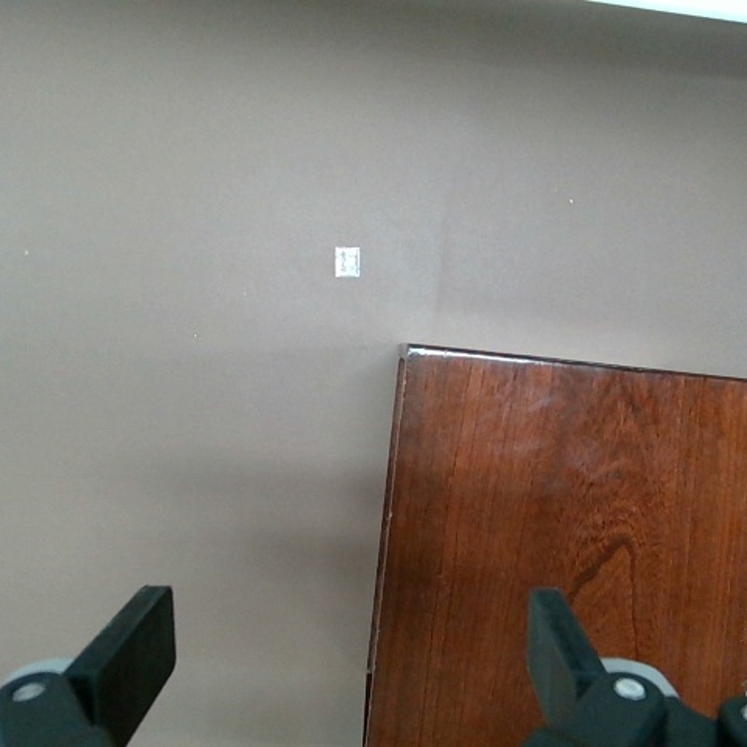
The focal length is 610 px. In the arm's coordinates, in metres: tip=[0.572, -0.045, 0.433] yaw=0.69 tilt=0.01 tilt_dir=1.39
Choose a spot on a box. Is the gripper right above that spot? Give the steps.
Box: at (571, 545)
Going straight down, the gripper lands at: (377, 407)
Error right in the image ≈ 0.130 m
Error up in the image ≈ -0.069 m
Image right, in the arm's axes = (cos(yaw), sin(yaw)) = (cos(0.69), sin(0.69)) = (0.771, 0.637)
Image up, in the arm's axes = (-sin(yaw), cos(yaw)) = (-0.637, 0.771)
Move = error right × image right + error up × image up = 0.130 × (0.771, 0.637) + (-0.069) × (-0.637, 0.771) = (0.144, 0.030) m
Target = tip + move = (0.572, -0.045) + (0.144, 0.030) = (0.716, -0.015) m
Length of the move = √(0.144² + 0.030²) = 0.147 m
Lined up (within 0.02 m)? 0.147 ≥ 0.02, so no
